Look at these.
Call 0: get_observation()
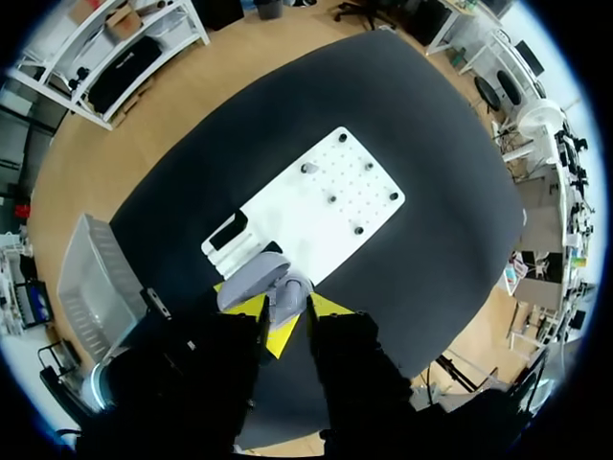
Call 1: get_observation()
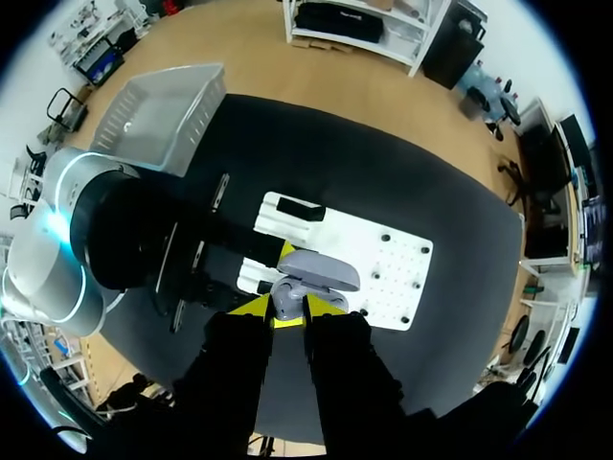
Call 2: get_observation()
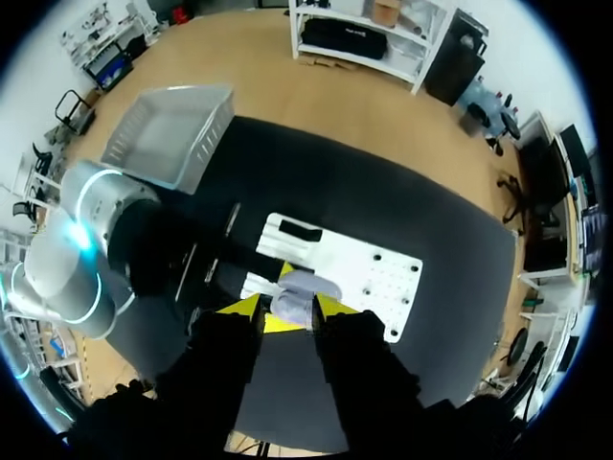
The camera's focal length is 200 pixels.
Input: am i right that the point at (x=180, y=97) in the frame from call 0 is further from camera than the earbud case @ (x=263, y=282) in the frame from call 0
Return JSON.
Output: {"answer": true}
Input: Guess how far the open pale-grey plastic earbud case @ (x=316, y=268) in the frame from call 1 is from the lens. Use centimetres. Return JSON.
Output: {"answer_cm": 11.1}
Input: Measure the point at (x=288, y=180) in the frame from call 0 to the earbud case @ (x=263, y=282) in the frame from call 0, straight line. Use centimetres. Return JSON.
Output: {"answer_cm": 21.5}
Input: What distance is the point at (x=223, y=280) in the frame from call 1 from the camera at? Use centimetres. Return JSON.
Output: {"answer_cm": 30.0}
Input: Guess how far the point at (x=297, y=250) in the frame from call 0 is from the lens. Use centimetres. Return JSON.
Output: {"answer_cm": 29.1}
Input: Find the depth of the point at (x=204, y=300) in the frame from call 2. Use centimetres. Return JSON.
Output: {"answer_cm": 15.9}
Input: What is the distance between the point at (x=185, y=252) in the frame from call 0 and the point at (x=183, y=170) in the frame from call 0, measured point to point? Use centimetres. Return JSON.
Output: {"answer_cm": 14.1}
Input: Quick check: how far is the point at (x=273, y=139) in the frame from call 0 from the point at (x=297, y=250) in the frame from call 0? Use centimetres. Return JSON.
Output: {"answer_cm": 17.8}
